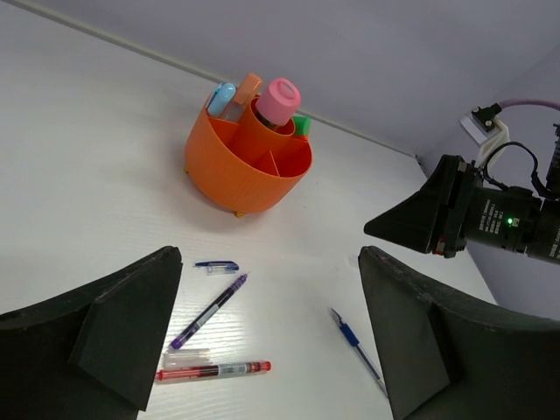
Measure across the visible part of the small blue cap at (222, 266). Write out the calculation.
True size ≈ 4.1 cm
Opposite edges: (202, 268), (238, 266)
Size in pixels = √((238 - 202)² + (268 - 266)²) = 36 px
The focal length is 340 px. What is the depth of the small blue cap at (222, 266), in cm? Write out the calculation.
Distance = focal length × true size / size in pixels = 340 × 4.1 / 36 = 38.7 cm
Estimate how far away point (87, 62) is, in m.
0.457
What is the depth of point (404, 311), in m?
0.100
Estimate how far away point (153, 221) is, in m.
0.374
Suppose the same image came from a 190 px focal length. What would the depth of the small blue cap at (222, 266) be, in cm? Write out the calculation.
Distance = focal length × true size / size in pixels = 190 × 4.1 / 36 = 21.6 cm
